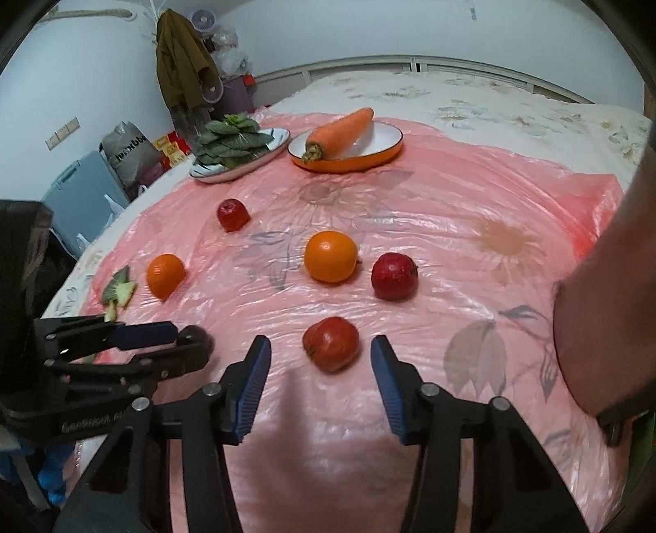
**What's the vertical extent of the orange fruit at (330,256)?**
2.4 centimeters

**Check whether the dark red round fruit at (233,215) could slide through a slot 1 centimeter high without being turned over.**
no

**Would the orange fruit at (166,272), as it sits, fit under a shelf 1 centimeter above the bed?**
no

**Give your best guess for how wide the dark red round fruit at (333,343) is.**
3.1 centimeters

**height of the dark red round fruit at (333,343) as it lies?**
2.2 centimeters

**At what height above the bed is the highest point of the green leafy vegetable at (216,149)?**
5.2 centimeters

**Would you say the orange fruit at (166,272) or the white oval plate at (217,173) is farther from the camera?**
the white oval plate

